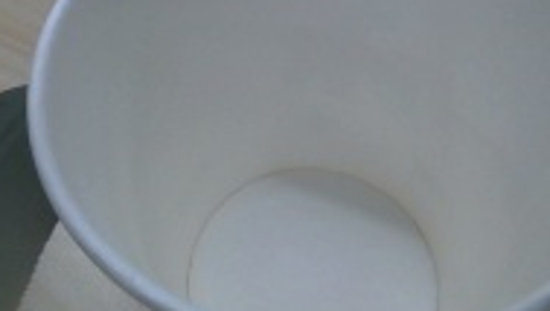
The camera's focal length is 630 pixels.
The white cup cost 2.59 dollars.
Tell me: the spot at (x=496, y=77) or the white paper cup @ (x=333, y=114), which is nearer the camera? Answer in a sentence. Looking at the spot at (x=496, y=77) and the white paper cup @ (x=333, y=114), the camera sits closer to the spot at (x=496, y=77).
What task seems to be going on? Possibly looking into or reaching for a cup.
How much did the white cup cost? The white cup cost 2.59 dollars.
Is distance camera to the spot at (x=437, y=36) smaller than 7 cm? No.
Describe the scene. The view looks down into an empty white container with a rounded rim and a round flat bottom. A dark grey-green shape is at the left edge, and a pale tan surface shows beside the container.
